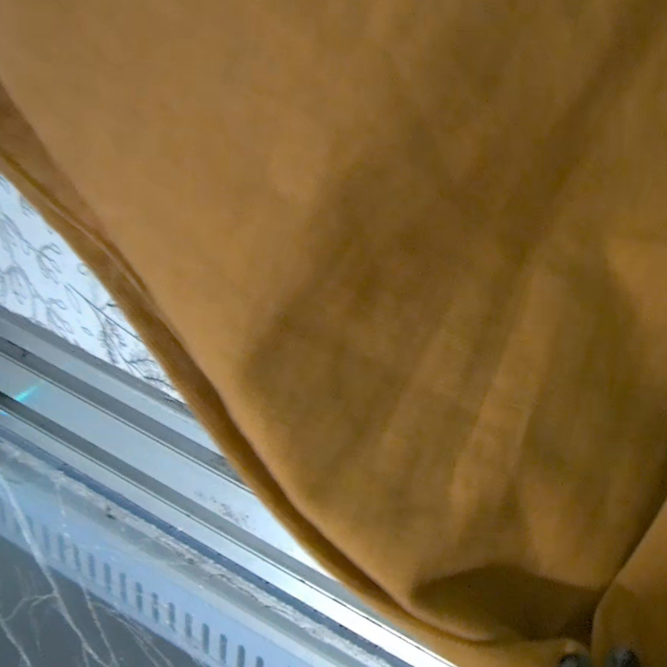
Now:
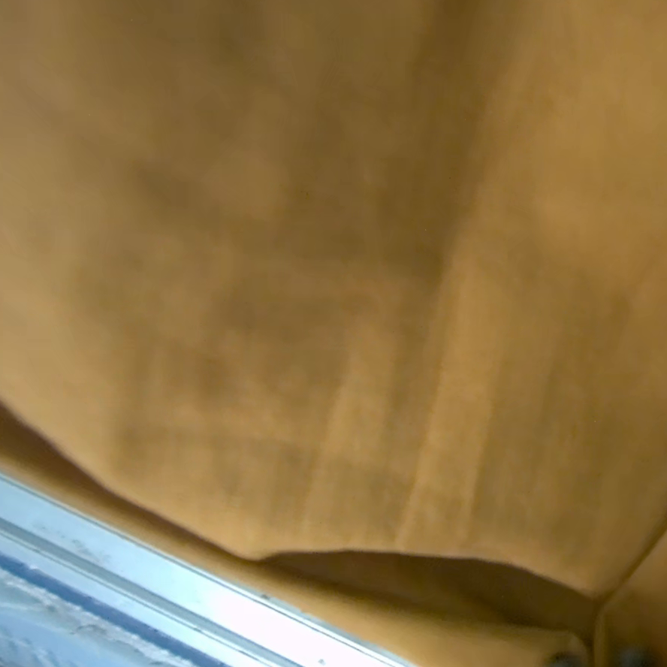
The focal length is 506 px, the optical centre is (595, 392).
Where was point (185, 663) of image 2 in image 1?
[288, 608]
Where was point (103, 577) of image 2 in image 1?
[238, 533]
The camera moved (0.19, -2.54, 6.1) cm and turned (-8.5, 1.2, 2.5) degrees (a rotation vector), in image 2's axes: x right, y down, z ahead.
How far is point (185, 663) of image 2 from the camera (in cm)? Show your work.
Same point in image 1: (288, 608)
Lens distortion: small, but non-square pixels can throw off triangulation
Estimated depth: about 17.7 cm
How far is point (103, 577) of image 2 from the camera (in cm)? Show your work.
Same point in image 1: (238, 533)
Lens distortion: small, but non-square pixels can throw off triangulation
Estimated depth: about 16.9 cm
